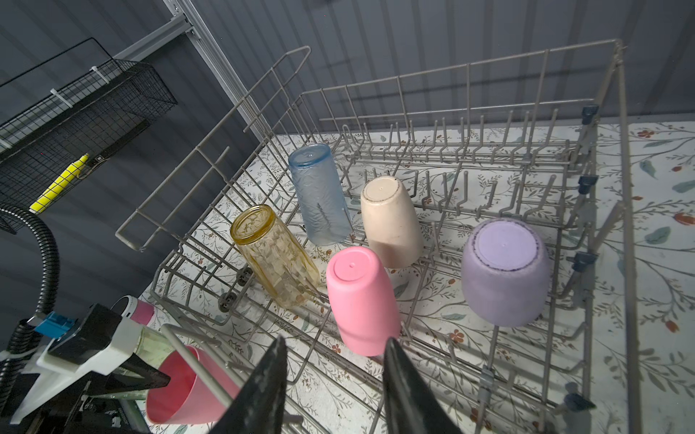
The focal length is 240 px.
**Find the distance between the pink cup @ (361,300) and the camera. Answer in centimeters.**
The depth is 24.3 cm.

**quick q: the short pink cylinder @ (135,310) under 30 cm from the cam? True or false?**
False

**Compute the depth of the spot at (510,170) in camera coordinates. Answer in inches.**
16.0 in.

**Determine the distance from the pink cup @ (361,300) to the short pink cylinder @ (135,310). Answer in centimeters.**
55.4 cm

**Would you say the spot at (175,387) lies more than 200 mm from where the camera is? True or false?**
True

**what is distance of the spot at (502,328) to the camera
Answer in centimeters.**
The camera is 29.0 cm from the spot at (502,328).

